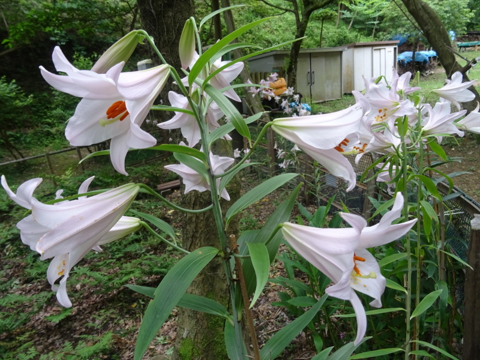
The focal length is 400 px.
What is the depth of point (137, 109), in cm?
45.5
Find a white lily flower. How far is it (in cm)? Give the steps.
Position in the image: (350, 255)
Opposite edges: (284, 223), (383, 288)
Apparent size = sqrt((383 - 284)**2 + (288 - 223)**2) = 118 px
Real size ~ 13.5 cm
Distance = focal length * real size / apparent size = 400 * 13.5 / 118 = 45.8 cm
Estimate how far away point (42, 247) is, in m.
0.440
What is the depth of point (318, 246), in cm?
45.8
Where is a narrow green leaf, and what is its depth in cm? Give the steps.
Position in the image: (263, 238)
Opposite edges: (235, 303), (300, 184)
Apparent size = sqrt((300 - 235)**2 + (303 - 184)**2) = 136 px
Real size ~ 16.5 cm
Distance = focal length * real size / apparent size = 400 * 16.5 / 136 = 48.5 cm
